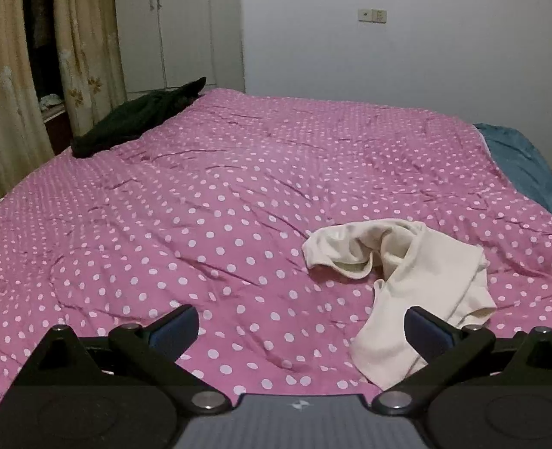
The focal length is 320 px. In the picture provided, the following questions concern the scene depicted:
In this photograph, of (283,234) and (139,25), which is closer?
(283,234)

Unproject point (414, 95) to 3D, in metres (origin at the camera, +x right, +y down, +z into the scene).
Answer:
(0.875, -0.840, 1.806)

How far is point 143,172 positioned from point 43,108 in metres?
1.77

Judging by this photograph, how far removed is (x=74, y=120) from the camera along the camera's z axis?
64.71 inches

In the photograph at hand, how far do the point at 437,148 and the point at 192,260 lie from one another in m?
0.68

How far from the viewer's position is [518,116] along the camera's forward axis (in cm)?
160.0

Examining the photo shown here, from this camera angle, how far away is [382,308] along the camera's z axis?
1.025 feet

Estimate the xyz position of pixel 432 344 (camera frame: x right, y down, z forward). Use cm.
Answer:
(5.7, 4.5, 10.3)

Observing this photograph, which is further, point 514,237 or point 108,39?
point 108,39

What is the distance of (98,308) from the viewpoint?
297 mm

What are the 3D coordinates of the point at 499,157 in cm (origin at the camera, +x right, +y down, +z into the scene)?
(64.2, -19.9, 74.8)

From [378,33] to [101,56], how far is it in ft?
5.85

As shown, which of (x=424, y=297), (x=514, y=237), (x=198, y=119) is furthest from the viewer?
(x=198, y=119)

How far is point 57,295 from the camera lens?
331 mm

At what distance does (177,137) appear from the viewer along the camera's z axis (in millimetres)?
759

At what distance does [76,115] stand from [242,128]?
1.46m

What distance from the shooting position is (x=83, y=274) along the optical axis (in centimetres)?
33.7

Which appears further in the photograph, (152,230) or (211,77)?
(211,77)

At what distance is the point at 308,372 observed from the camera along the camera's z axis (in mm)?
271

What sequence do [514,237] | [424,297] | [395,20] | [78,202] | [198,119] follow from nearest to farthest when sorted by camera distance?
[424,297] < [514,237] < [78,202] < [198,119] < [395,20]

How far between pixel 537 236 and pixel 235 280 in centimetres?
40.3

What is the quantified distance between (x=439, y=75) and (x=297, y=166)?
1.71 m

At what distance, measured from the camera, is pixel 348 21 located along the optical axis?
167.2cm
